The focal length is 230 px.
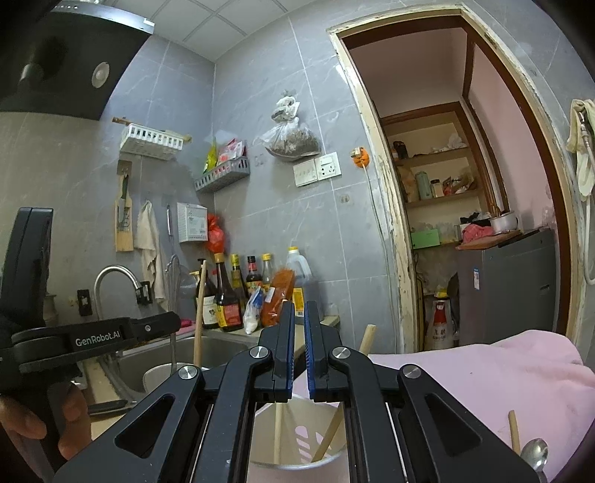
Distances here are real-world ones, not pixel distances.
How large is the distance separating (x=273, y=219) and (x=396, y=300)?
530mm

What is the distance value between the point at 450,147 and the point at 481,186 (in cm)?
42.5

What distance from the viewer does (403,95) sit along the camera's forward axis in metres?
1.612

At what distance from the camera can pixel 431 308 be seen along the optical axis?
1489 mm

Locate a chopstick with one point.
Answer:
(514,431)

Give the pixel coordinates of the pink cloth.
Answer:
(483,375)

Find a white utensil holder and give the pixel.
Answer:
(297, 438)

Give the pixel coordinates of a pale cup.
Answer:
[159, 375]

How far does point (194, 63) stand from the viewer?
0.956 m

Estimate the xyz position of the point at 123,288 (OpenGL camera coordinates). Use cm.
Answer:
(-59.3, -13.8, -61.6)

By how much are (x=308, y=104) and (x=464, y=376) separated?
0.954m

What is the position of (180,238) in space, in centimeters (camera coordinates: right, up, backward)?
(-46.3, 3.8, -84.2)

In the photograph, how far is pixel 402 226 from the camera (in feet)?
2.129

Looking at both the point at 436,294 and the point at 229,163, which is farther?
the point at 436,294

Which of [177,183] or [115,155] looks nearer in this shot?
[115,155]

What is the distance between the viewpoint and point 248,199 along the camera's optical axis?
934 mm

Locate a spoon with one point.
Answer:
(535, 455)

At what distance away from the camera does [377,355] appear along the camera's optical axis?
14.86 inches

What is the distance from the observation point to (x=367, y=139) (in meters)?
0.677

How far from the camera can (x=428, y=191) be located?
5.489 ft

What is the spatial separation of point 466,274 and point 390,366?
41.13 inches
